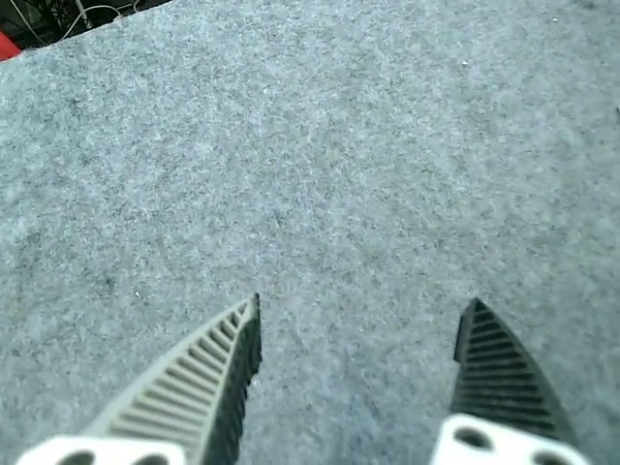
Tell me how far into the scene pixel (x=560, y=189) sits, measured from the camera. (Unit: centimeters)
18.4 cm

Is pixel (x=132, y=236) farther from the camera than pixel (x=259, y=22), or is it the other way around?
Pixel (x=259, y=22)

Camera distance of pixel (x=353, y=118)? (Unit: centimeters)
19.8 cm

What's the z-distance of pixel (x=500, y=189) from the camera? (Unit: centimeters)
18.5 cm

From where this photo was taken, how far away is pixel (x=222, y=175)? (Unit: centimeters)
19.3 cm

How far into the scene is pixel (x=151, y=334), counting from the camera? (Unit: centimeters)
17.2 cm

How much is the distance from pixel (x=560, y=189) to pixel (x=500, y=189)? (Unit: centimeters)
2.5 cm

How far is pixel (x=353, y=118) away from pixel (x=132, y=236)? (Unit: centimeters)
11.0 cm

